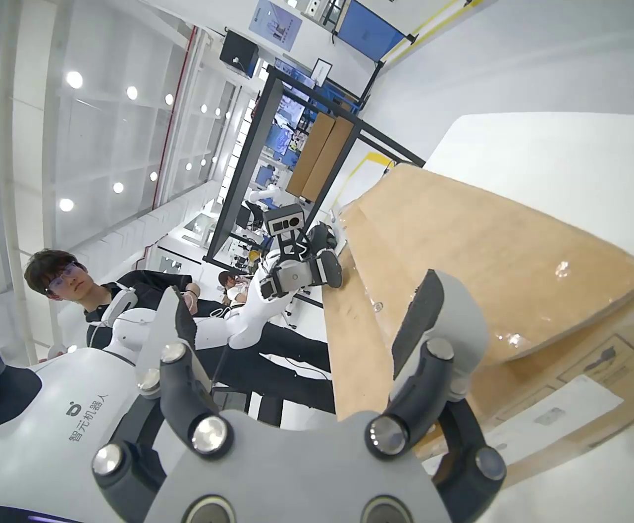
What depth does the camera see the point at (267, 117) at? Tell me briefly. 88.2 centimetres from the camera.
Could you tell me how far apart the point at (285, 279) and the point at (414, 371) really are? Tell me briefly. That's roughly 33.1 centimetres.
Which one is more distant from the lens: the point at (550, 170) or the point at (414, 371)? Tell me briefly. The farther one is the point at (550, 170).
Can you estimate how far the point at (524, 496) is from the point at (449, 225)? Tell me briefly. Just about 26.2 centimetres.
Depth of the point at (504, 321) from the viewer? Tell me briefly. Around 12.5 centimetres.
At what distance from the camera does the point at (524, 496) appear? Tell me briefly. Estimated at 20.2 centimetres.
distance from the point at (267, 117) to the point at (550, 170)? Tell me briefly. Roughly 87.8 centimetres in a straight line.
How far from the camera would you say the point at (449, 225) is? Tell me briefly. That's 19.7 centimetres.
